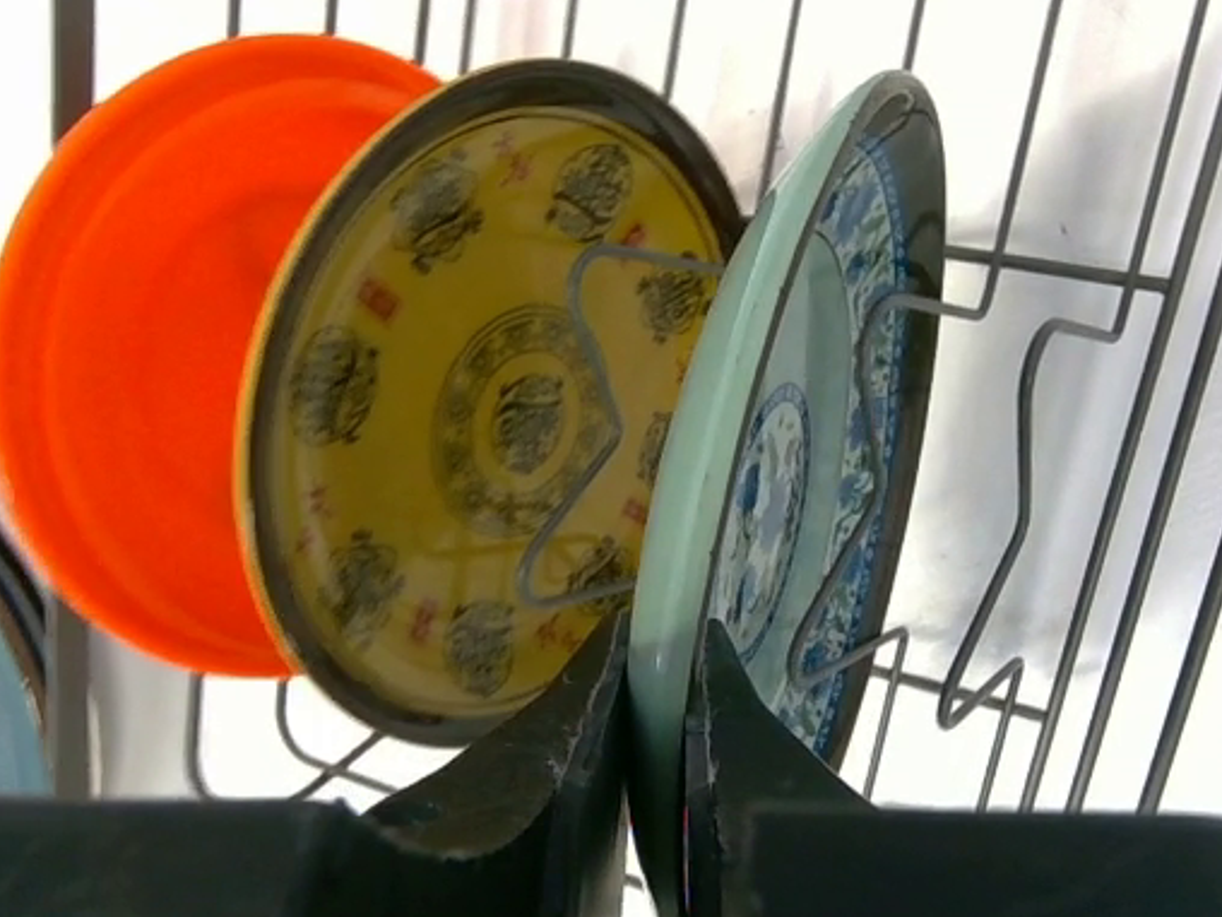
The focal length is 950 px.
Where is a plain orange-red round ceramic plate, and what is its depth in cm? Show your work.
Position in the image: (157, 225)
Edges: (103, 625), (251, 39)
Size in the image = √((251 - 103)² + (625 - 39)²) = 604 px
Real size ≈ 12.0 cm
Distance = focal length · real size / size in the image = 950 · 12.0 / 604 = 18.9 cm
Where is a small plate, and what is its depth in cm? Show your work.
Position in the image: (429, 405)
Edges: (364, 717), (566, 64)
Size in the image = √((566 - 364)² + (717 - 64)²) = 684 px
Real size ≈ 13.4 cm
Distance = focal length · real size / size in the image = 950 · 13.4 / 684 = 18.6 cm
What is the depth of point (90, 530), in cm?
18.6
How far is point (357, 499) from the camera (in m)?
0.18
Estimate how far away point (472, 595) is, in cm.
21.6
